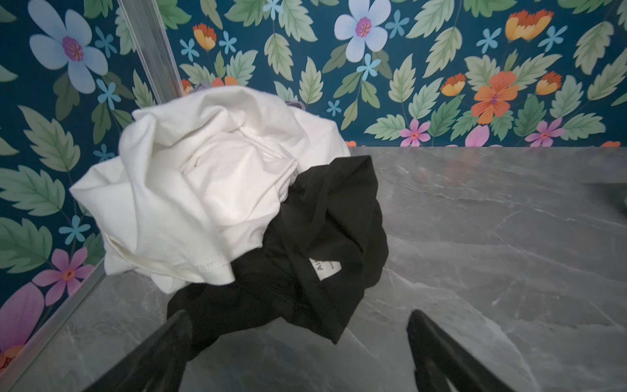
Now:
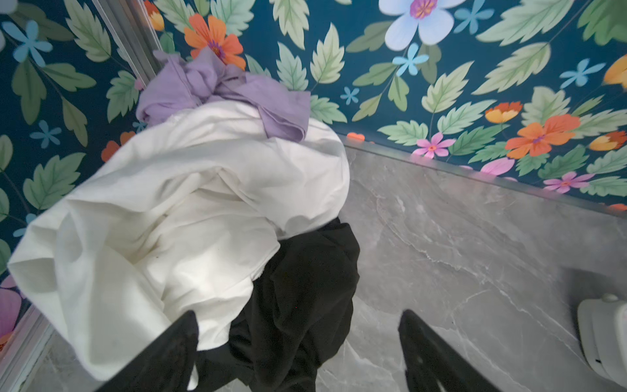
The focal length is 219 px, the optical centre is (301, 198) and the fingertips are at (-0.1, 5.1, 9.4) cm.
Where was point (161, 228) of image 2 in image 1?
[199, 152]
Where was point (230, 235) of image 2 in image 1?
[253, 153]
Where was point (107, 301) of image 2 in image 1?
[157, 183]
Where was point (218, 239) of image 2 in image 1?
[244, 155]
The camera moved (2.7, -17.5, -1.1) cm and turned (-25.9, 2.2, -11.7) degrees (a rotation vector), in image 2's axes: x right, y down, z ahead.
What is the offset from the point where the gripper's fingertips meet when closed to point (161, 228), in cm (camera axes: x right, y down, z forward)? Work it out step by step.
In image 1: (199, 152)
Lens distortion: small
Without the rotation = (199, 152) rotated by (25.9, -2.2, 11.7) degrees = (186, -4)
Shift in y = -4 − 228 = -232 px
Pixels from centre = -4 − 198 = -202 px
Depth = (focal length × move down − pixels from centre × move ahead) / shift = (219 × (-17.5) − (-202) × (-1.1)) / (-232) = (-3832.5 − 222.2) / (-232) = -4054.7 / (-232) = 17.5 cm
Right of the camera = (x − centre x) × depth / focal length = (161 − 301) × 17.5 / 219 = -11.2 cm
Down from the camera = (y − centre y) × depth / focal length = (228 − 198) × 17.5 / 219 = 2.4 cm
From the fingertips = (right, down, depth) − fingertips = (-11.2, 2.4, 17.5) − (-0.1, 5.1, 9.4) = (-11.1, -2.7, 8.1) cm
Is that point where the fingertips would close? no
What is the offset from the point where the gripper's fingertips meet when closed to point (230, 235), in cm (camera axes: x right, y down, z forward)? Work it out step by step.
In image 1: (253, 153)
Lens distortion: small
Without the rotation = (253, 153) rotated by (25.9, -2.2, 11.7) degrees = (256, 16)
Shift in y = 16 − 235 = -219 px
Pixels from centre = 16 − 198 = -182 px
Depth = (focal length × move down − pixels from centre × move ahead) / shift = (219 × (-17.5) − (-182) × (-1.1)) / (-219) = (-3832.5 − 200.2) / (-219) = -4032.7 / (-219) = 18.4 cm
Right of the camera ≈ -6.0 cm
Down from the camera ≈ 2.9 cm
From the fingertips = (right, down, depth) − fingertips = (-6.0, 2.9, 18.4) − (-0.1, 5.1, 9.4) = (-5.9, -2.2, 9.0) cm
Is that point where the fingertips would close? no
